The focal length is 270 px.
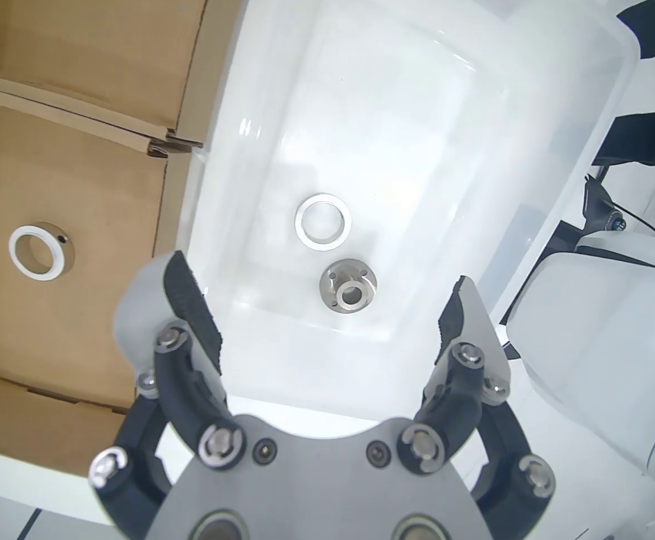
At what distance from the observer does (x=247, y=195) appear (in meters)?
0.225

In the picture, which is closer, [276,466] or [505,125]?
[276,466]

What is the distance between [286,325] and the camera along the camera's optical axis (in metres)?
0.276

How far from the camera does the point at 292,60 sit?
196 millimetres

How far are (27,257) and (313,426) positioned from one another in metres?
0.346

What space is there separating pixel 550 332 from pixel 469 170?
0.221 metres

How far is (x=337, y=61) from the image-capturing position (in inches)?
7.88

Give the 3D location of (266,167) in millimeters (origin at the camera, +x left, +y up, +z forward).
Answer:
(51, 86, 220)

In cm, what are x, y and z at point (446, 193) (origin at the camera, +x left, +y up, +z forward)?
(-11.2, 7.1, 25.0)

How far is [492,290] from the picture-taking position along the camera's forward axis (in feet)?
0.977

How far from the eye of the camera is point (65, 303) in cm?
23.6

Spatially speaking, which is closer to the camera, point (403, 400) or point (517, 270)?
point (517, 270)

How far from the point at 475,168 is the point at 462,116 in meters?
0.048

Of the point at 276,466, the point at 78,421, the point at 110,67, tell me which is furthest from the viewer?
the point at 78,421

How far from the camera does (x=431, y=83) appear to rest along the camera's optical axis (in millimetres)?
215

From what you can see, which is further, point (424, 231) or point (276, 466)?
point (424, 231)

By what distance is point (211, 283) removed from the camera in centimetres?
24.9

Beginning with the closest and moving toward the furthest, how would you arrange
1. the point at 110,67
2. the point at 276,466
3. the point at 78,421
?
the point at 276,466
the point at 110,67
the point at 78,421

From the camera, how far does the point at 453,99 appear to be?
22.2cm

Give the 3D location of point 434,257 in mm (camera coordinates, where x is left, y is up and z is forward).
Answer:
(-108, 12, 272)

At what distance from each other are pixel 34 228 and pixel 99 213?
5.4 cm

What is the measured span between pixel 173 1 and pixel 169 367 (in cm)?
25.1

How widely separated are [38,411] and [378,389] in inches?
14.62
